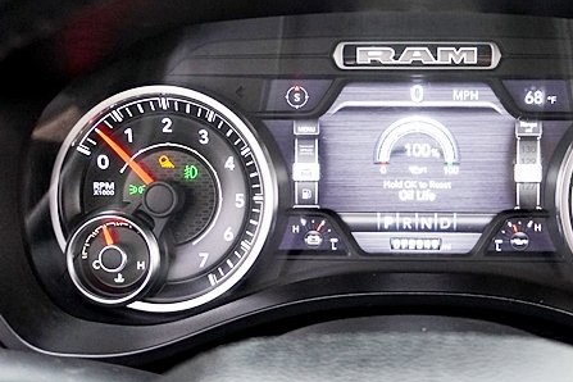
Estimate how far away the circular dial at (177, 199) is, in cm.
46.5
